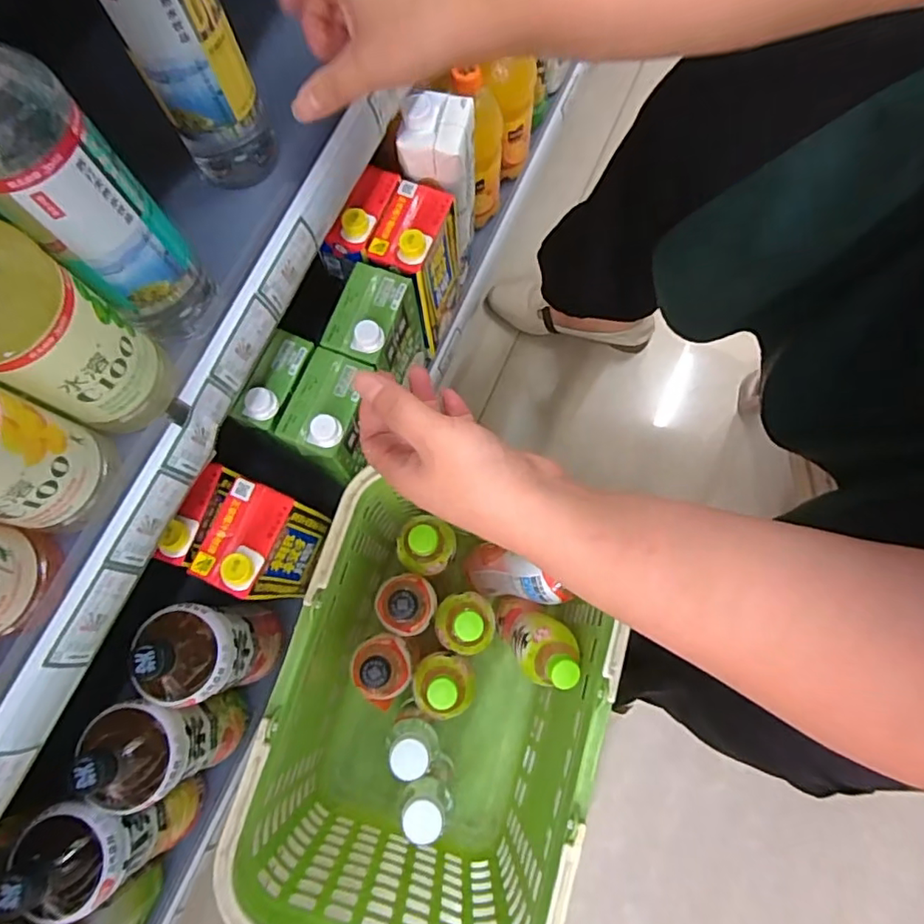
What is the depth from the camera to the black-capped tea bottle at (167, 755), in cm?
51.1
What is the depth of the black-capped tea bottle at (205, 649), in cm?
53.1
